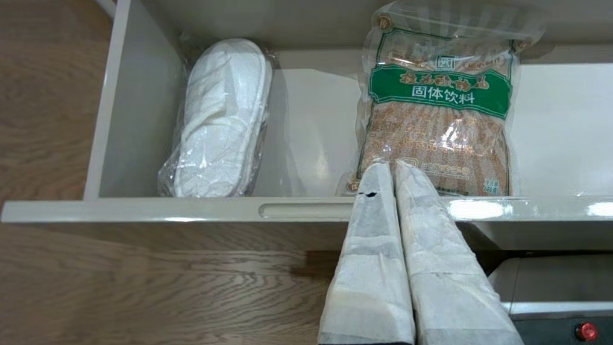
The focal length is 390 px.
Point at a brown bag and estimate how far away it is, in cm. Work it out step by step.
Position in the image: (438, 112)
Opposite edges: (361, 87), (511, 105)
Size in pixels = √((511 - 361)² + (105 - 87)²) = 151 px
Actual size ≈ 21.1 cm
Depth = focal length × actual size / size in pixels = 390 × 21.1 / 151 = 54.5 cm
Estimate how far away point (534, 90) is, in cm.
57.4
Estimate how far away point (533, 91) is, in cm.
57.3
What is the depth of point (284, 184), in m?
0.55
